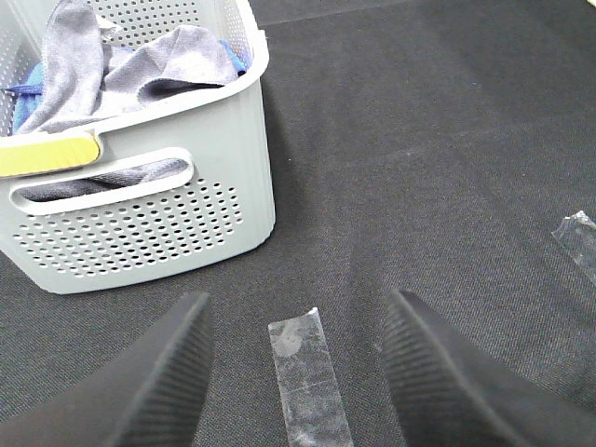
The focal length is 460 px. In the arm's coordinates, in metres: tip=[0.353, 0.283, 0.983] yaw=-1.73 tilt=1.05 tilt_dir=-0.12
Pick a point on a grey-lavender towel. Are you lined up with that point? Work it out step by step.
Grey-lavender towel: at (130, 69)
Spot straight below the gripper: below the picture
Gap right in the picture: about -0.181 m
Gap up in the picture: about 0.369 m
Picture right, in the arm's axes = (cos(yaw), sin(yaw)) = (cos(-1.73), sin(-1.73)) = (-0.159, -0.987)
Picture up, in the arm's axes = (-sin(yaw), cos(yaw)) = (0.987, -0.159)
Move = gap right * picture right + gap up * picture up = -0.181 * (-0.159, -0.987) + 0.369 * (0.987, -0.159) = (0.393, 0.120) m
Target = tip + move = (0.353, 0.283) + (0.393, 0.120) = (0.746, 0.403) m
Length of the move = sqrt(0.393^2 + 0.120^2) = 0.411 m
Lined up (within 0.02 m)? 0.411 >= 0.02, so no
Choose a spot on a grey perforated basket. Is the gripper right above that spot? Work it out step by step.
Grey perforated basket: at (168, 223)
Spot straight below the gripper: below the picture
Gap right in the picture: about -0.109 m
Gap up in the picture: about 0.168 m
Picture right, in the arm's axes = (cos(yaw), sin(yaw)) = (cos(-1.73), sin(-1.73)) = (-0.159, -0.987)
Picture up, in the arm's axes = (-sin(yaw), cos(yaw)) = (0.987, -0.159)
Move = gap right * picture right + gap up * picture up = -0.109 * (-0.159, -0.987) + 0.168 * (0.987, -0.159) = (0.183, 0.081) m
Target = tip + move = (0.353, 0.283) + (0.183, 0.081) = (0.536, 0.364) m
Length of the move = sqrt(0.183^2 + 0.081^2) = 0.200 m
Lined up (within 0.02 m)? 0.200 >= 0.02, so no
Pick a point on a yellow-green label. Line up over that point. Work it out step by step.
Yellow-green label: at (47, 156)
Spot straight below the gripper: below the picture
Gap right in the picture: about -0.152 m
Gap up in the picture: about 0.147 m
Picture right, in the arm's axes = (cos(yaw), sin(yaw)) = (cos(-1.73), sin(-1.73)) = (-0.159, -0.987)
Picture up, in the arm's axes = (-sin(yaw), cos(yaw)) = (0.987, -0.159)
Move = gap right * picture right + gap up * picture up = -0.152 * (-0.159, -0.987) + 0.147 * (0.987, -0.159) = (0.169, 0.127) m
Target = tip + move = (0.353, 0.283) + (0.169, 0.127) = (0.522, 0.410) m
Length of the move = sqrt(0.169^2 + 0.127^2) = 0.211 m
Lined up already (within 0.02 m)? 0.211 >= 0.02, so no
